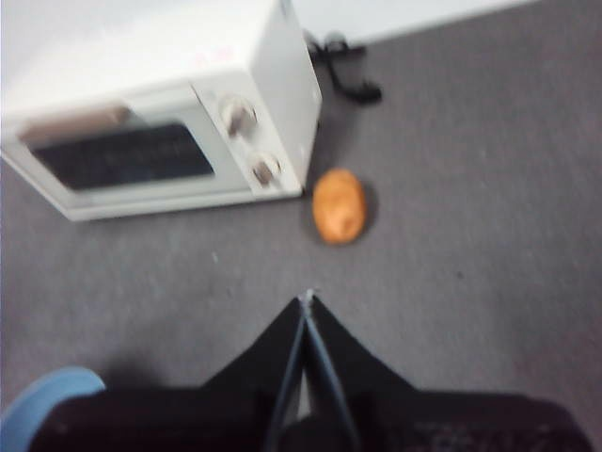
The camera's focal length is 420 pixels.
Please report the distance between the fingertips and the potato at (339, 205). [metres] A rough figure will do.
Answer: 0.32 m
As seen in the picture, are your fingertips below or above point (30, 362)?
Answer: Above
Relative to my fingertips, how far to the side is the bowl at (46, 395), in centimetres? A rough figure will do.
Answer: Left by 25 cm
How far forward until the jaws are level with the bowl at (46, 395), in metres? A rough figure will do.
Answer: 0.21 m
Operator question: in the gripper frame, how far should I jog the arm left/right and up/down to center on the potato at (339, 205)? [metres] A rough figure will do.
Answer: Right by 0.03 m and down by 0.07 m
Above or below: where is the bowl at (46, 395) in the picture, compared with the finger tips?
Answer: Below
